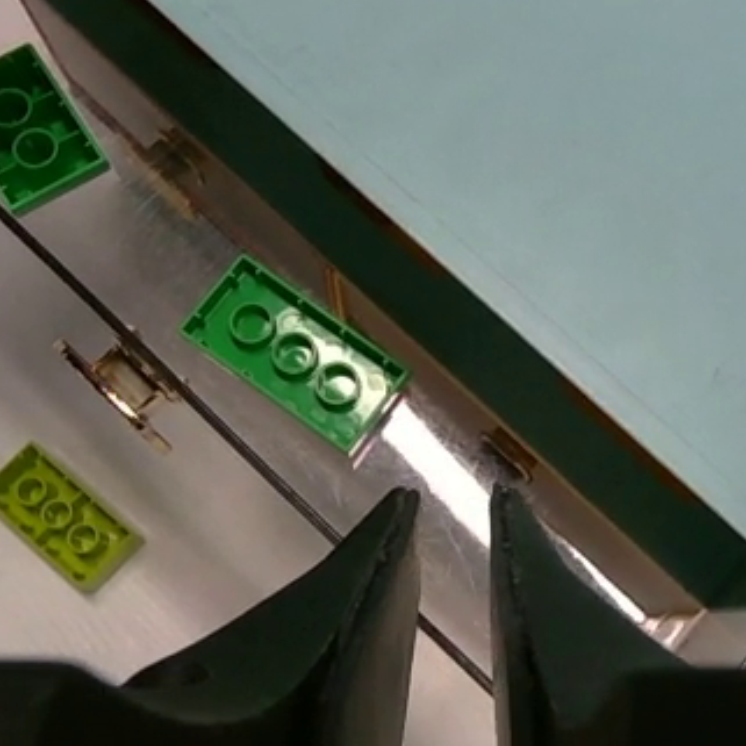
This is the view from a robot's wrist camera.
For alignment with the small dark green lego at (31,140), the direction of travel is left.
The forward distance from the fingertips along the gripper's axis to the small dark green lego at (31,140) is 15 cm.
